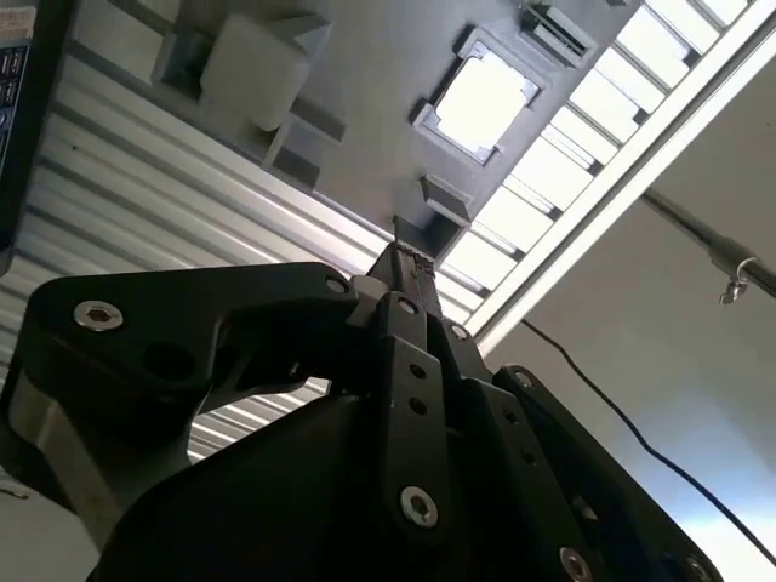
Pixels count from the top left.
what is distance of the cpu @ column 485, row 97 to the camera

~27.8 cm.

Before the grasp: does the cpu @ column 485, row 97 fit within a 2.6 cm grip aperture? True or false?

False.

